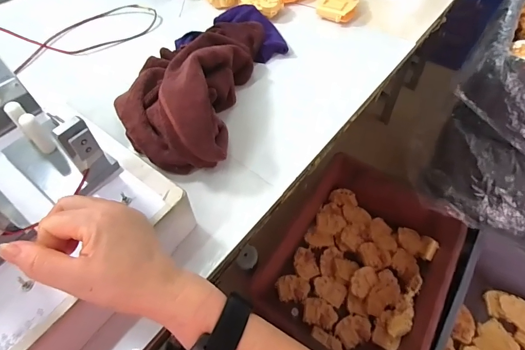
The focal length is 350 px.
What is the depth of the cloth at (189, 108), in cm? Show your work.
Opposite edges: (211, 26), (211, 168)
Real size ≈ 20.6 cm
Apparent size = 168 − 26 = 142 px
Depth = focal length × real size / apparent size = 350 × 20.6 / 142 = 50.8 cm
